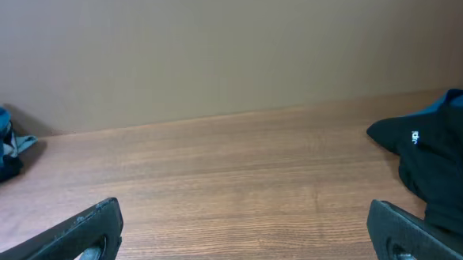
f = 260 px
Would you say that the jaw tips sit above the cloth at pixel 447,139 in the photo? no
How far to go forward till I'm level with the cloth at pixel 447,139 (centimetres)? 26 centimetres
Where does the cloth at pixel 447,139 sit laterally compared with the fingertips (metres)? right by 0.29 metres
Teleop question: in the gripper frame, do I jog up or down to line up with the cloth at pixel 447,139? down
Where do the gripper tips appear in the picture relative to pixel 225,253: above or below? above
